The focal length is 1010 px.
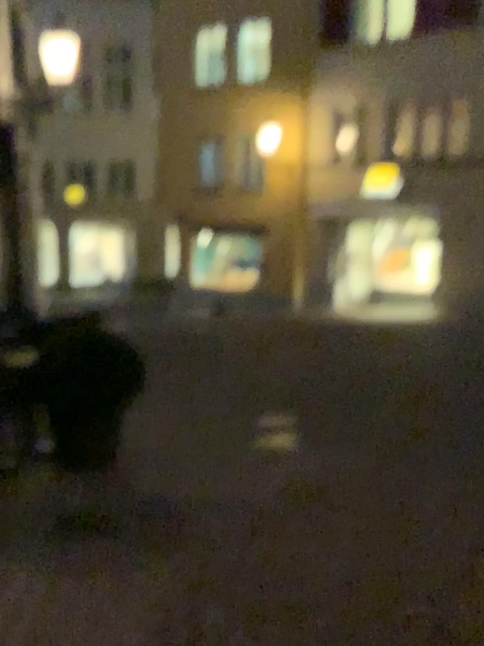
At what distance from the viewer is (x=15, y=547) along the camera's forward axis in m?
4.11

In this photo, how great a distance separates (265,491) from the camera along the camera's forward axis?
15.0ft

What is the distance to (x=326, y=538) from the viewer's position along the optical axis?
400 cm

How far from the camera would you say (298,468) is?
484cm

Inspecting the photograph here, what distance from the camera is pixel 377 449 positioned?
5012mm

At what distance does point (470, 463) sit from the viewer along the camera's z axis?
4710 mm

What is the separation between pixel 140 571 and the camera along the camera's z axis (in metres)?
3.88

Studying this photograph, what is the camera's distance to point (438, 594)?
3.38 metres
